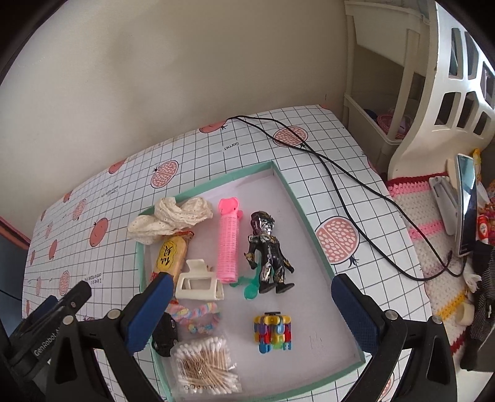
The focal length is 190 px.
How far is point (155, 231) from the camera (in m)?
0.219
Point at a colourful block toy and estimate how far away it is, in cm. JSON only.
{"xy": [272, 332], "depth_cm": 16.4}
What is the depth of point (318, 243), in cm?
20.5
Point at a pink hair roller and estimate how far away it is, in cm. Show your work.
Position in the image: (228, 247)
Edges: (218, 240), (238, 240)
Apparent size = 238 - 218 = 20 px
Actual size ≈ 2.3 cm
Distance from the camera = focal length * actual size / apparent size = 190 * 2.3 / 20 = 21.8 cm
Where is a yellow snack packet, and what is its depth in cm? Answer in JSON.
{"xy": [170, 254], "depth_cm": 22.5}
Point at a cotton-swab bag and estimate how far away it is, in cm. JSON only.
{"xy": [204, 365], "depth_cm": 15.6}
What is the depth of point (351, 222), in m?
0.235
